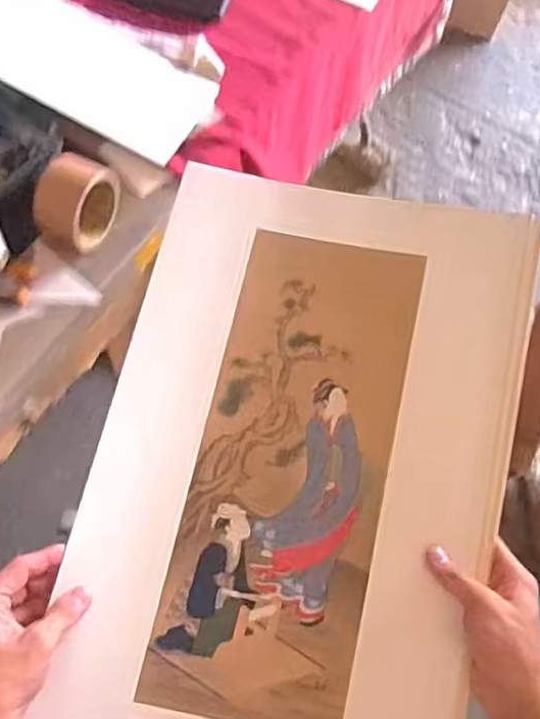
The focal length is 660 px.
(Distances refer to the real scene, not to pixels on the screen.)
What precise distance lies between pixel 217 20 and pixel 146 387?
61.8 cm

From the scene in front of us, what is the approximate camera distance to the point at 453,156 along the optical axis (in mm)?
2022

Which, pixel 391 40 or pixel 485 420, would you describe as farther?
pixel 391 40

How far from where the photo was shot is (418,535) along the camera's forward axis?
503mm

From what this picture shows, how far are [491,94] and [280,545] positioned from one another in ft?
6.678

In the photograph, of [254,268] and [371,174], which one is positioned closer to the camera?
[254,268]

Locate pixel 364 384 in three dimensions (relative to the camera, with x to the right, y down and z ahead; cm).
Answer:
(7.9, 2.2, 54.9)

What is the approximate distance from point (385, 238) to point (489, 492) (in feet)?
0.775

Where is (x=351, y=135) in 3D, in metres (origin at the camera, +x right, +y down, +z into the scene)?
(0.220, -0.600, 1.817)

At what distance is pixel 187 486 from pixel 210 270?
0.621 ft

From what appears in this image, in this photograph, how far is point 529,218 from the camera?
573 mm

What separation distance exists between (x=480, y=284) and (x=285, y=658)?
339 millimetres

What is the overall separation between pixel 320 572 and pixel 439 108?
1.905m

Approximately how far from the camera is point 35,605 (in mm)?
481

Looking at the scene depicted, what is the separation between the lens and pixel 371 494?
518 mm

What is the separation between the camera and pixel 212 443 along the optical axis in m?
0.534

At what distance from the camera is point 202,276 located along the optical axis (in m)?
0.580

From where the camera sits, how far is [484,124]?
6.877ft

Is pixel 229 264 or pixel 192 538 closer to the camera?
pixel 192 538

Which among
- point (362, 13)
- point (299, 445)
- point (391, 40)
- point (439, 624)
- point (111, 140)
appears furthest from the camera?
point (391, 40)

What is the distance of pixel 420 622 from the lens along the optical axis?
484 millimetres

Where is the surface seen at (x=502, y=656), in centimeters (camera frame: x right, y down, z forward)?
(15.5, 19.8, 43.0)

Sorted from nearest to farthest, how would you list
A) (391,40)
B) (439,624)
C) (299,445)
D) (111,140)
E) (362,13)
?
(439,624), (299,445), (111,140), (362,13), (391,40)
